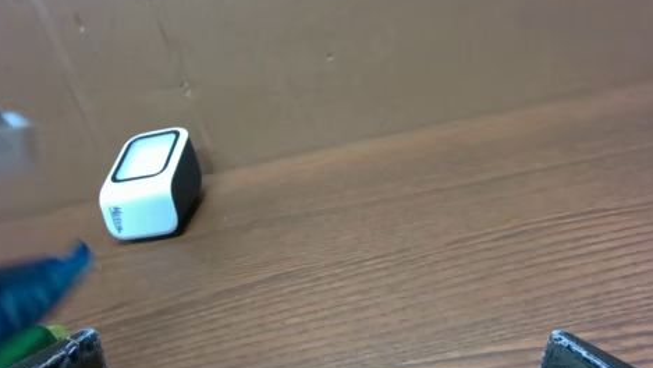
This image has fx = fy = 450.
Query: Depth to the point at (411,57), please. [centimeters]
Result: 57.8 cm.
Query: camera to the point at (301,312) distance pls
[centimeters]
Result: 35.4 cm.
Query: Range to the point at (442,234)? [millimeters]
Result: 401 mm.
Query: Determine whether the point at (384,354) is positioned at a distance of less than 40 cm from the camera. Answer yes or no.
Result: Yes.
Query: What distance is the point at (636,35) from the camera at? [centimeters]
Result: 56.8 cm.
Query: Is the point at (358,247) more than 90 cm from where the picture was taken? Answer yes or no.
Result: No.
